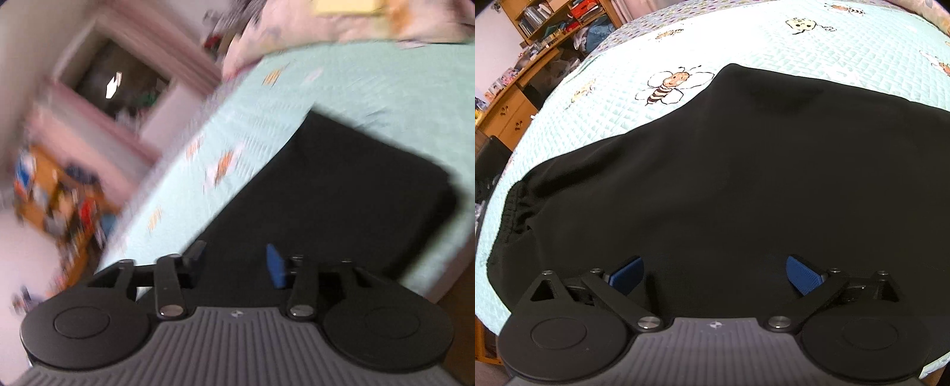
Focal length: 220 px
Input: Depth to the bedspread at (599, 113), please. (Unit: millimetres) Roughly is fine.
Output: I'd estimate 351mm.
Input: Please report the distance between the lens and the surface at (591, 287). (Unit: millimetres) Roughly is fine.
Output: Looks like 76mm.
Input: Camera distance of the surface at (611, 39)? (Unit: millimetres) Roughly is fine.
Output: Close to 834mm.
Input: The surface at (809, 53) vs the surface at (594, 258): how much deeper into the scene is the first? (Unit: millimetres) Roughly is fine.
Output: The surface at (809, 53) sits 104mm further back.
Input: Find the distance between the surface at (784, 240) and the camera. (Unit: millimetres) Roughly is fine.
Output: Maybe 143mm.
Input: From where this photo was taken, how far away is the surface at (820, 140)? (Unit: millimetres) Roughly is fine.
Output: I'd say 166mm.
